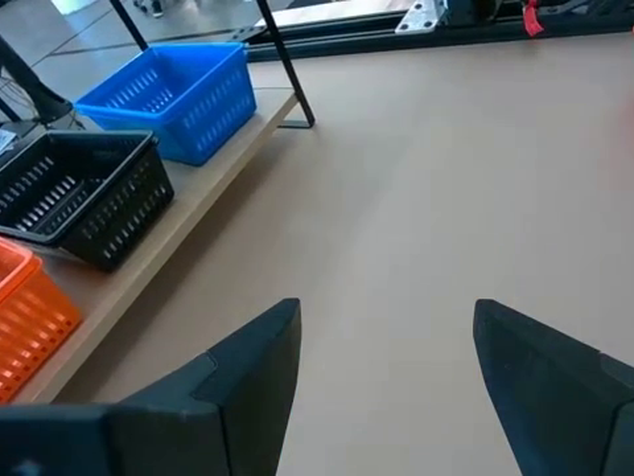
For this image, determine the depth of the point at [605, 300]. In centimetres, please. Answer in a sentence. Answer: The camera is 23.4 cm from the point at [605, 300].
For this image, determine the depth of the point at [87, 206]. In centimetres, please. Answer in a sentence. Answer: The camera is 30.8 cm from the point at [87, 206].
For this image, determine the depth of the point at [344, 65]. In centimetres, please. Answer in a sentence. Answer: The camera is 52.6 cm from the point at [344, 65].
